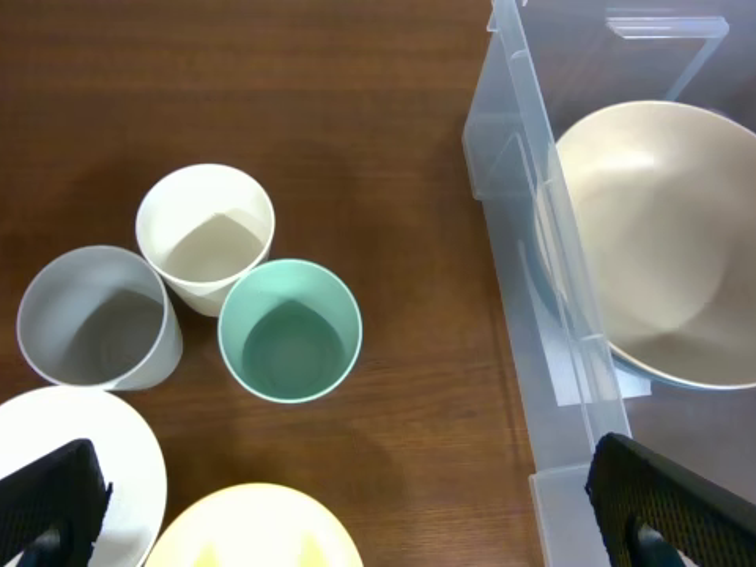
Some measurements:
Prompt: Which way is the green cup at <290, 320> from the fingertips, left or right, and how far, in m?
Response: 0.04 metres to the left

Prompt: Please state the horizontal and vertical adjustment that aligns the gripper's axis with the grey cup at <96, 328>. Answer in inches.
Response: 6 inches to the left, then 4 inches down

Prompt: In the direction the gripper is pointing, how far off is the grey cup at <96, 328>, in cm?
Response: ~21 centimetres

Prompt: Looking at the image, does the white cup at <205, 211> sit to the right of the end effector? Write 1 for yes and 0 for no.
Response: 0

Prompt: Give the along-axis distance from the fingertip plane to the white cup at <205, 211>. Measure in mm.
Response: ~247 millimetres

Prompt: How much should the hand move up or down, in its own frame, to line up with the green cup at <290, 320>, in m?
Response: 0.10 metres down

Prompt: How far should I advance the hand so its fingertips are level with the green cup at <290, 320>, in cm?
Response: ~23 centimetres

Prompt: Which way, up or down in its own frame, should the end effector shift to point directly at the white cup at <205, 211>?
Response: down

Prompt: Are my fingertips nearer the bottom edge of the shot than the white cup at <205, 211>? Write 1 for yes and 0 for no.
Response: 1

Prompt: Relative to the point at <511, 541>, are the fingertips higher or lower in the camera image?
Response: higher

